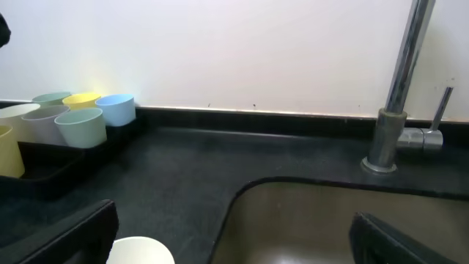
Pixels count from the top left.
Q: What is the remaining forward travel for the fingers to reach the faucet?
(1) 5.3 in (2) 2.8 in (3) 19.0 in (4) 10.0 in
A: 4
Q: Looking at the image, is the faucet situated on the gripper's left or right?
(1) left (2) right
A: 2
